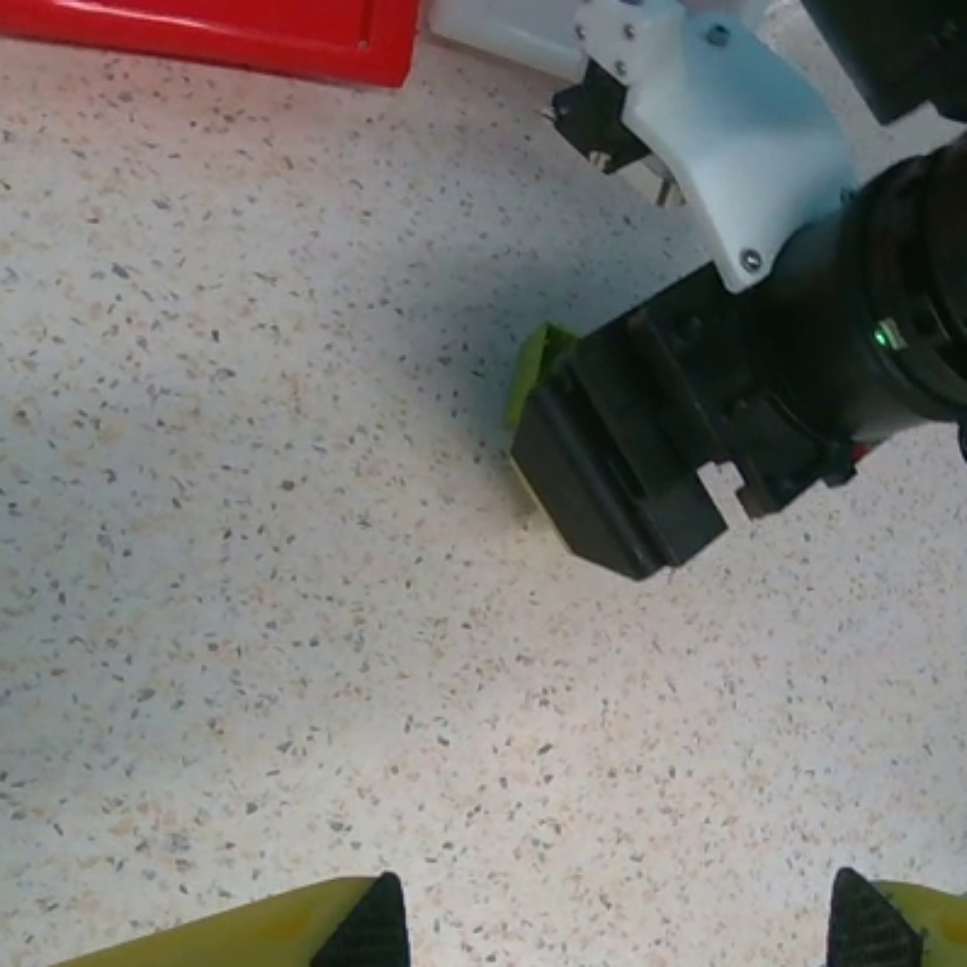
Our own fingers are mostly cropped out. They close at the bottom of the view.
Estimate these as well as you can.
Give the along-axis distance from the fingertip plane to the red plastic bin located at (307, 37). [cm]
25.0

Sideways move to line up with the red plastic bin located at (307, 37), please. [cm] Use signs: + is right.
-9.4

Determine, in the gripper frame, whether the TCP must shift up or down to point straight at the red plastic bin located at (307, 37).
up

